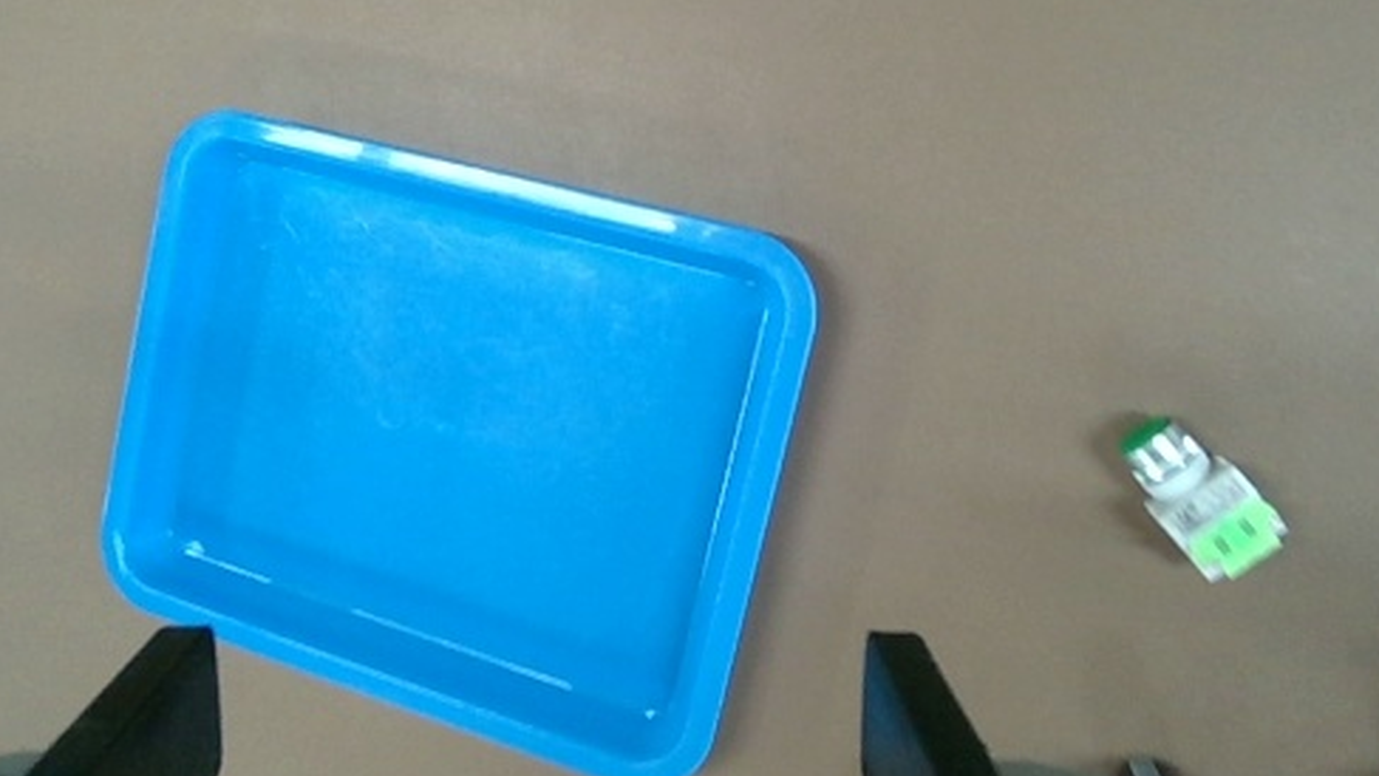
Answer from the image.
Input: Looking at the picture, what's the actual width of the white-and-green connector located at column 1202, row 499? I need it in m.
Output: 0.037 m
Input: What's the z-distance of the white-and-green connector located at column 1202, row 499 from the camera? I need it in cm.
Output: 43.6 cm
